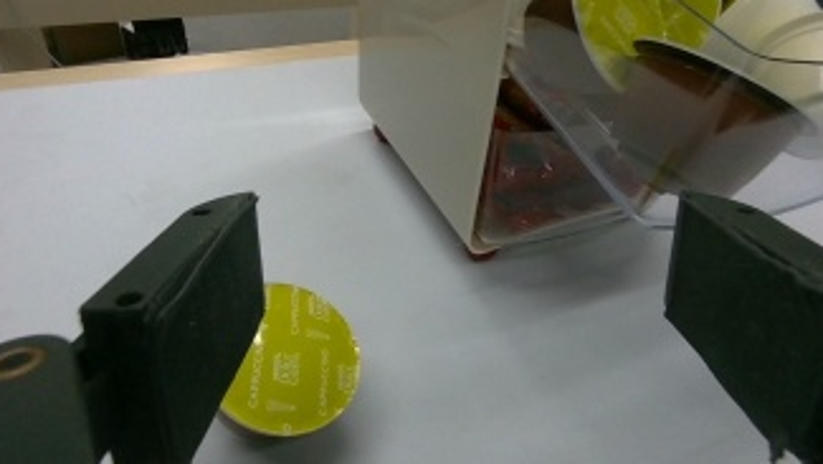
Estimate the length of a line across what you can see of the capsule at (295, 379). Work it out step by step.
Actual size ≈ 5.0 cm
Edges: (274, 434), (326, 299)
Size in the image = √((326 - 274)² + (434 - 299)²) = 145 px
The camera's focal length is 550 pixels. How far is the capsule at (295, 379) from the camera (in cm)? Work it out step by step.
Depth = focal length · actual size / size in the image = 550 · 5.0 / 145 = 19.0 cm
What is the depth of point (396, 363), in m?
0.218
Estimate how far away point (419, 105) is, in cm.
27.2
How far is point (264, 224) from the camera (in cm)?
28.5
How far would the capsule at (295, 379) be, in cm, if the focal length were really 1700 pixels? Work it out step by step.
Depth = focal length · actual size / size in the image = 1700 · 5.0 / 145 = 58.6 cm
